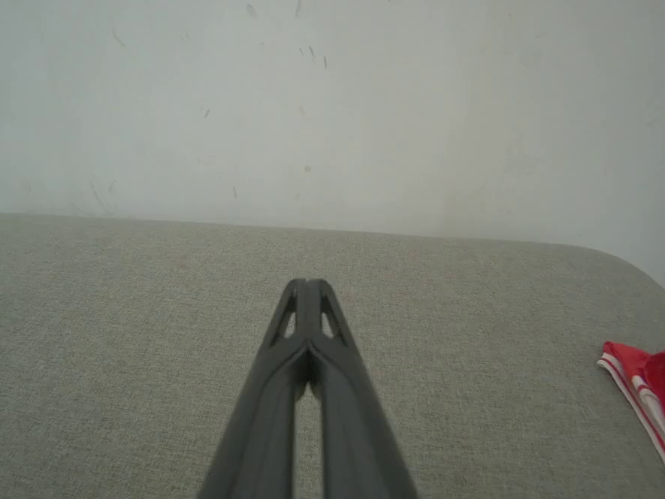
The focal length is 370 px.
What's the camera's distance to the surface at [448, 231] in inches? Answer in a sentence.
The surface at [448, 231] appears at a camera distance of 24.5 inches.
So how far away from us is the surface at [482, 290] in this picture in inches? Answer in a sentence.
Seen from the camera, the surface at [482, 290] lies at a depth of 14.9 inches.
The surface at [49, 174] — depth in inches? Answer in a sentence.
Seen from the camera, the surface at [49, 174] lies at a depth of 24.7 inches.
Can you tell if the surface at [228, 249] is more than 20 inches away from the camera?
No
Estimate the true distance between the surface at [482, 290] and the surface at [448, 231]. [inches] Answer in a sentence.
The estimated distance from the surface at [448, 231] to the surface at [482, 290] is 10.2 inches.
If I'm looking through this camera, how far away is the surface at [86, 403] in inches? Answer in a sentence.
The range from the camera to the surface at [86, 403] is 9.6 inches.
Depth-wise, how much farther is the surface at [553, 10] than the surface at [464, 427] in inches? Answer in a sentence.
The distance from the camera to the surface at [553, 10] minus the distance to the surface at [464, 427] comes out to 8.0 inches.
